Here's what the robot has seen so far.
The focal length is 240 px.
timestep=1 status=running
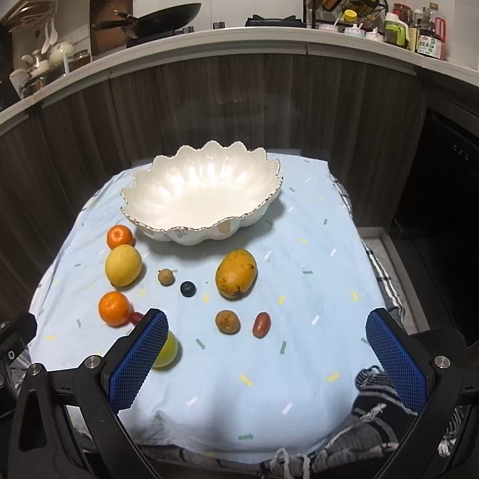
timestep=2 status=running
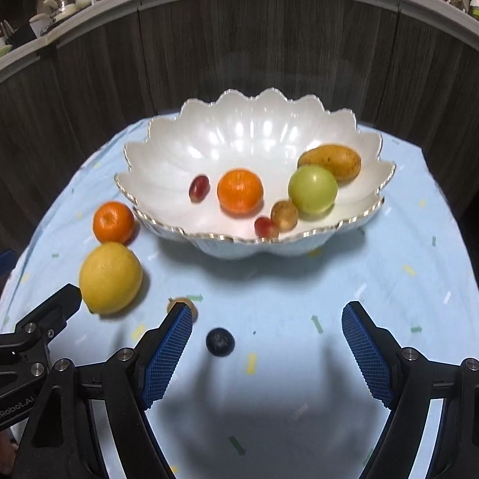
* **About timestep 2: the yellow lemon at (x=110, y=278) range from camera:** 0.153m
